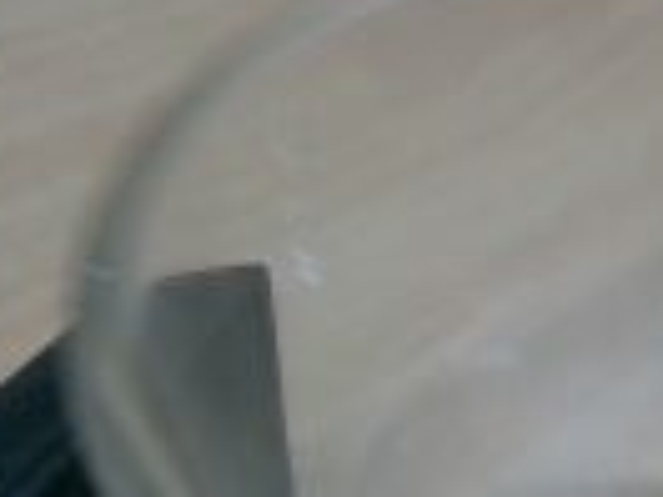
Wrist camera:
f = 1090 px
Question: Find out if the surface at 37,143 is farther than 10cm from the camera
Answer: Yep.

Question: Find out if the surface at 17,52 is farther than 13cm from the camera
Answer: Yep.

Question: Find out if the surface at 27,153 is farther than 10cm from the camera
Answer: Yep.

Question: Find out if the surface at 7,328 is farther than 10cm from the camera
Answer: Yep.

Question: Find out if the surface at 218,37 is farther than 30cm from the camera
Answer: Nope.

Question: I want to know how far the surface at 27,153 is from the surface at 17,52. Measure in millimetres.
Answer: 39

